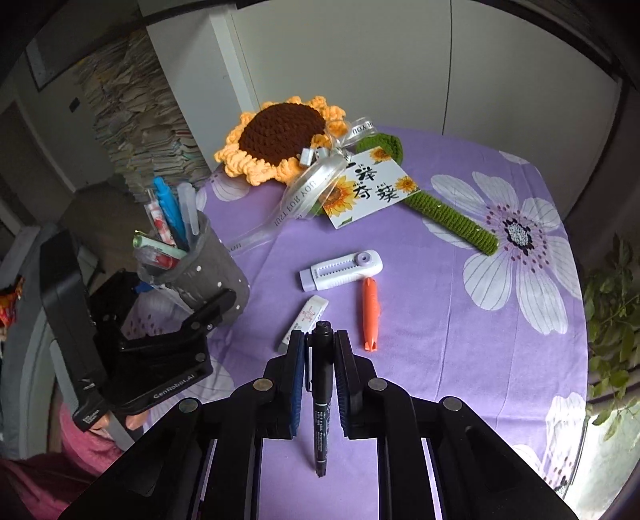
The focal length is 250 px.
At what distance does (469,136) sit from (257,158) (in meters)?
0.561

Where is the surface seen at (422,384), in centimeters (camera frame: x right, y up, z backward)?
(8.8, -9.3, -17.9)

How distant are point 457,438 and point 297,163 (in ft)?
1.061

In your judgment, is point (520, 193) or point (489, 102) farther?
point (489, 102)

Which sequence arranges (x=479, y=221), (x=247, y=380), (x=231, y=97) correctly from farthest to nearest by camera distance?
1. (x=231, y=97)
2. (x=479, y=221)
3. (x=247, y=380)

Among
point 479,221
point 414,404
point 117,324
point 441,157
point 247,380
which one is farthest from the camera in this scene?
point 441,157

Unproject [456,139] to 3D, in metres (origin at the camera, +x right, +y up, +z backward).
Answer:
(0.251, 0.244, -0.347)

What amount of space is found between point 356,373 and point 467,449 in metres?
0.047

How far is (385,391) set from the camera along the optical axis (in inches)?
2.81

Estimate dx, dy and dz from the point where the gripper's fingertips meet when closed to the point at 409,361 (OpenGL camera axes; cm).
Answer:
(7.7, -3.8, -6.2)

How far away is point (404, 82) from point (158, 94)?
0.847m

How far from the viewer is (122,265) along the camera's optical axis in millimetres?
1051

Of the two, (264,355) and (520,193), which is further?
(520,193)

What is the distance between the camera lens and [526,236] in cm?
23.1

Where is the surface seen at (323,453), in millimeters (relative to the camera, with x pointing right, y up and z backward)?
(3, -123, -135)

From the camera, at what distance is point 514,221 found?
0.242 metres

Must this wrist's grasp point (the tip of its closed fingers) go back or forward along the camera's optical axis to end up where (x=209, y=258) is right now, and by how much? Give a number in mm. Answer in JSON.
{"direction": "forward", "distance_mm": 44}

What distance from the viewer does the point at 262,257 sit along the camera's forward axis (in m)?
0.269

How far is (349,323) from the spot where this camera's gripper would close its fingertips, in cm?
9.3

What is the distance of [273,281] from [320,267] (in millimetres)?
53

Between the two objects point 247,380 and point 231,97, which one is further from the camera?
point 231,97

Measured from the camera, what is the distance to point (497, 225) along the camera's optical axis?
9.70 inches

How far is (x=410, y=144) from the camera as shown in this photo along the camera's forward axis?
1.135 feet

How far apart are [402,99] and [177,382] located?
27.00 inches

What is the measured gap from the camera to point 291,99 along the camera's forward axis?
35.9 cm

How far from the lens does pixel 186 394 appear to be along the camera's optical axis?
199mm

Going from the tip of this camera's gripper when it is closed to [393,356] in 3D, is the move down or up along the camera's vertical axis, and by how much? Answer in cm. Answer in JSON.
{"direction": "down", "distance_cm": 3.4}
